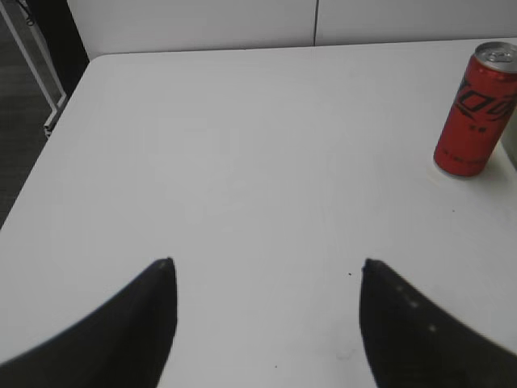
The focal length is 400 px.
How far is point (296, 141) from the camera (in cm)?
49.4
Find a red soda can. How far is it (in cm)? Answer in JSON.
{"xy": [477, 109], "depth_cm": 38.1}
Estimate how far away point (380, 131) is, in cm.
49.8
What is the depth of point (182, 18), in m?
0.624
